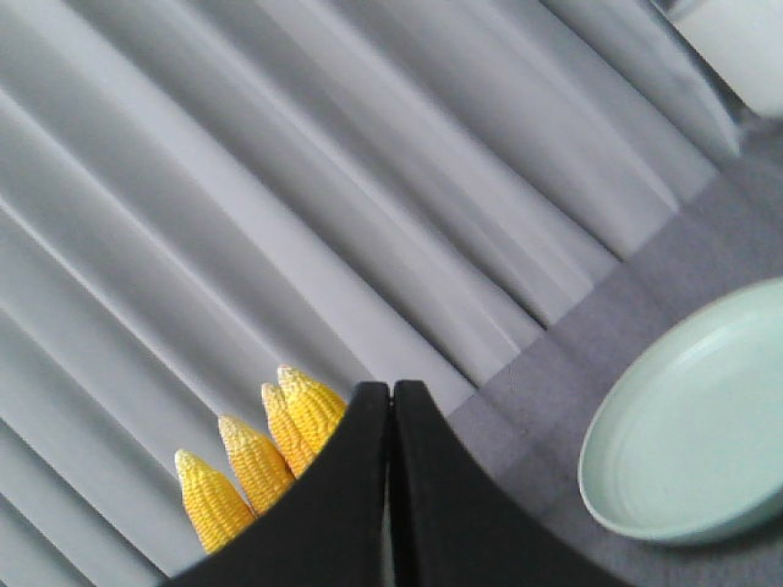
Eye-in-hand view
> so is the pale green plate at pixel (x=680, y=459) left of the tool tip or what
Nope
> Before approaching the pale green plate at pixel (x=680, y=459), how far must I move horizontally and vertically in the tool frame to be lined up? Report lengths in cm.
Right: 18.4 cm, down: 17.5 cm.
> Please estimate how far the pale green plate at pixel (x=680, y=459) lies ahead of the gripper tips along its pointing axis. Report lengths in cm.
Roughly 21.1 cm.
